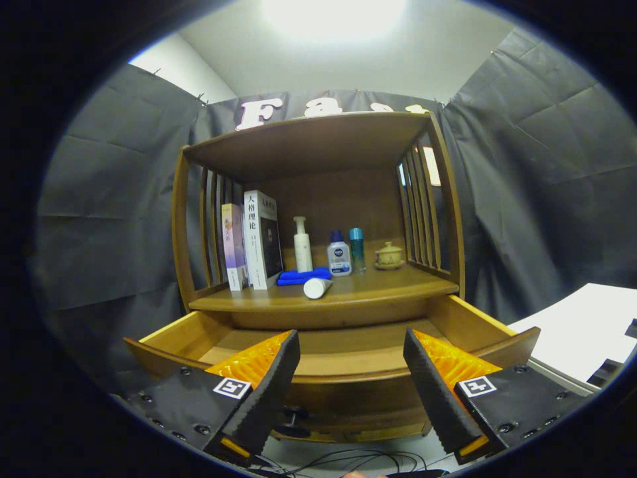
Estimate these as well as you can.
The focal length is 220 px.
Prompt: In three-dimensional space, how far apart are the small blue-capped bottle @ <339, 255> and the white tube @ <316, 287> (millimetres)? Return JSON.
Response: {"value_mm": 222}

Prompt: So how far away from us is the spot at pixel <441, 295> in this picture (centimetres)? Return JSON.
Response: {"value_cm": 34.7}

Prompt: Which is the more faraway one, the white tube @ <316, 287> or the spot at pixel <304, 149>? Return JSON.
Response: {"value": "spot at pixel <304, 149>"}

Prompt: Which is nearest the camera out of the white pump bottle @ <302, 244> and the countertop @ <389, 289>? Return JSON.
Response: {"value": "countertop"}

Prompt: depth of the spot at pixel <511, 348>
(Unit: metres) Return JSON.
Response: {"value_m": 0.117}

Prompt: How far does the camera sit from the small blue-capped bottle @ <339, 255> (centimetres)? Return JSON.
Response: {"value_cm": 57.6}

